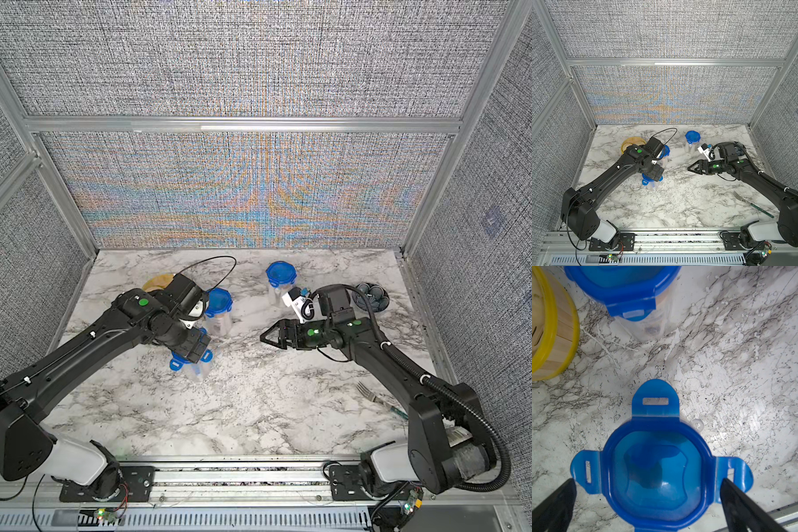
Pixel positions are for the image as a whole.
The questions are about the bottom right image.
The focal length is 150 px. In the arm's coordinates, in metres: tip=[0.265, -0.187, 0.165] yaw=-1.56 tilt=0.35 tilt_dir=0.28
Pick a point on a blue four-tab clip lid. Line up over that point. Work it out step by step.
Blue four-tab clip lid: at (657, 462)
Spot straight below the gripper: (645, 480)
Error right in the image ~ 0.008 m
Error up in the image ~ 0.012 m
Image right, in the arm's axes = (cos(yaw), sin(yaw)) = (cos(-1.56), sin(-1.56)) = (0.011, -1.000)
Image up, in the arm's axes = (-sin(yaw), cos(yaw)) = (1.000, 0.011)
Move = error right * image right + error up * image up = 0.008 * (0.011, -1.000) + 0.012 * (1.000, 0.011) = (0.012, -0.008) m
Goal = tip + move = (0.265, -0.187) + (0.012, -0.008) = (0.277, -0.195) m
Distance to move = sqrt(0.012**2 + (-0.008)**2) = 0.014 m
Already lined up (within 0.02 m)? 0.014 < 0.02, so yes
